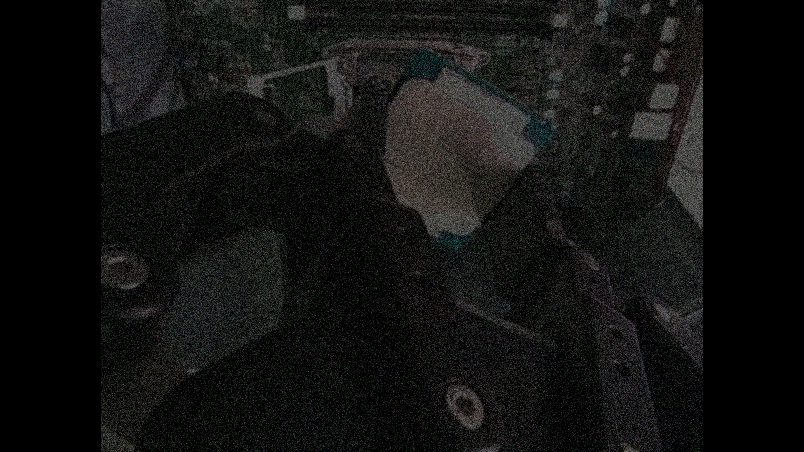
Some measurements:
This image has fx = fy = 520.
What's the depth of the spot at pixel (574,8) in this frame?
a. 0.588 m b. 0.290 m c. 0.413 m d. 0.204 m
b. 0.290 m
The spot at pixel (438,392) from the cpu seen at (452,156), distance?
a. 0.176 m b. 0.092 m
b. 0.092 m
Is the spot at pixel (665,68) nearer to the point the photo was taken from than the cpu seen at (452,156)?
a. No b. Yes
a. No
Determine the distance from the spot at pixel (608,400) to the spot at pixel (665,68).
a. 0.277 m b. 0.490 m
a. 0.277 m
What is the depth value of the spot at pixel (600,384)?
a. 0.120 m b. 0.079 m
b. 0.079 m
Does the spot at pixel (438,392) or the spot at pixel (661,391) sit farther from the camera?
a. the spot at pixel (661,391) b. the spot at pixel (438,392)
a. the spot at pixel (661,391)
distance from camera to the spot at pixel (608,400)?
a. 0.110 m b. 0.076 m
b. 0.076 m
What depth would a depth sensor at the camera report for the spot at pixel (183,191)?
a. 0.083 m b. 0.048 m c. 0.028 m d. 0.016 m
a. 0.083 m
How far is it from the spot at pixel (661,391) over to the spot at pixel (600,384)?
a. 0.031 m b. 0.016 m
a. 0.031 m
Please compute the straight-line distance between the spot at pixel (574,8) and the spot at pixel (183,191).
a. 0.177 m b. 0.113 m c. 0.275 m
c. 0.275 m
